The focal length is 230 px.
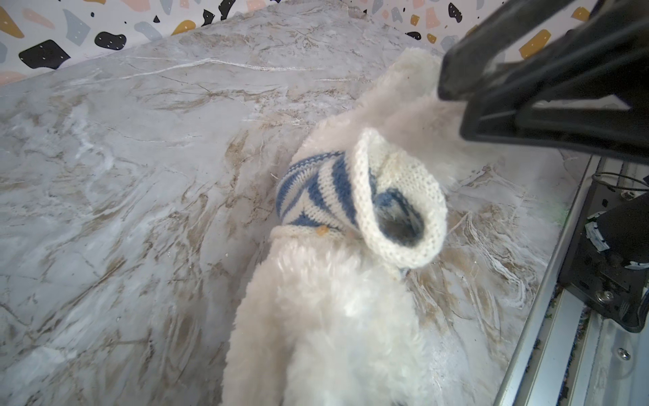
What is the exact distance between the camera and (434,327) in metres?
0.23

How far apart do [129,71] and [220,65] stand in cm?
14.5

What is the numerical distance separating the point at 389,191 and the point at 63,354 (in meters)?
0.29

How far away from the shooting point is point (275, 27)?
49.9cm

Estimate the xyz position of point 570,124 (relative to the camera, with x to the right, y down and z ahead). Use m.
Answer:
(0.074, -0.025, 0.067)

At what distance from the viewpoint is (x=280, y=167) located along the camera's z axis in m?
0.31

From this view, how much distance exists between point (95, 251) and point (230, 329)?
0.536 feet

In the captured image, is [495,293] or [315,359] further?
[495,293]

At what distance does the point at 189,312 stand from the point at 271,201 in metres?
0.14

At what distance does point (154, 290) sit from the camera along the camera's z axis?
221 millimetres

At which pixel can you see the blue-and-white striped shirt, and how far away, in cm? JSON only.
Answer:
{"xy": [316, 189], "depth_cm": 10.2}

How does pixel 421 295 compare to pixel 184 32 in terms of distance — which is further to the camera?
pixel 184 32

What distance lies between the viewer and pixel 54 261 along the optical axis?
0.23m

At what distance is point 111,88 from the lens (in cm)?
35.9

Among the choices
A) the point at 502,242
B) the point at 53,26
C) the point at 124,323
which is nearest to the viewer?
the point at 124,323

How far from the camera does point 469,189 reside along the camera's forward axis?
316 mm

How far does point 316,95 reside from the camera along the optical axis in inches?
15.39

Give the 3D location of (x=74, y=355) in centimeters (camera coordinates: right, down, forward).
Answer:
(-20.8, 11.1, 19.1)
